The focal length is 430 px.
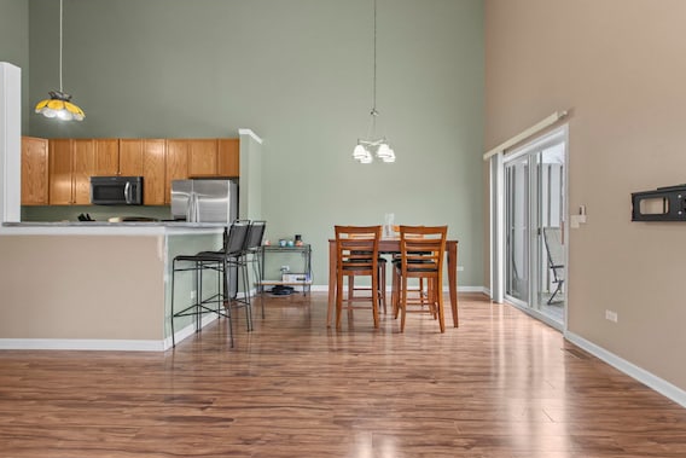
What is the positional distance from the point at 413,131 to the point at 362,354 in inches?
166

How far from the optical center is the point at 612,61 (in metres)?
3.12

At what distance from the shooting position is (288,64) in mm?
6714

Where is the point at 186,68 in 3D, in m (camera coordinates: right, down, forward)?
(-2.41, -2.48, 6.75)

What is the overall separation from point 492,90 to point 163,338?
5.33 m

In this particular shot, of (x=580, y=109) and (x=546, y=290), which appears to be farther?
(x=546, y=290)

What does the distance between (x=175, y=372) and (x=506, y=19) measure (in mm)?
5570

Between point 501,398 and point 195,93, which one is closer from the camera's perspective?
point 501,398

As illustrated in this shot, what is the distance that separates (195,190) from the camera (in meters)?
6.01

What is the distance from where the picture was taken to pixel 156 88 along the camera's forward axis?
22.2ft

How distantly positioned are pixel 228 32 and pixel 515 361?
6183mm

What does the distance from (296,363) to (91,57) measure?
20.6 feet

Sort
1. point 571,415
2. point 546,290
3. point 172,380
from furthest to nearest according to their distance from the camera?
1. point 546,290
2. point 172,380
3. point 571,415

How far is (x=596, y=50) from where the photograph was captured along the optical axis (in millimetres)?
3351

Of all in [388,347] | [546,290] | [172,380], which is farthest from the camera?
[546,290]

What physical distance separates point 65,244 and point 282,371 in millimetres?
2137

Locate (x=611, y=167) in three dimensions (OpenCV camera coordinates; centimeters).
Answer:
(203, -46, 318)

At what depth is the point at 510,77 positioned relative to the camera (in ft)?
17.7

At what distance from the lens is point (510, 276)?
580 centimetres

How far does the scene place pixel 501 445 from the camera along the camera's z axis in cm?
195

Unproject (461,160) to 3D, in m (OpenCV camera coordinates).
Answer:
(1.84, -1.06, 6.58)

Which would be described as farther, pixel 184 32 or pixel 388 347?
pixel 184 32

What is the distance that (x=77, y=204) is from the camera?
6542 millimetres
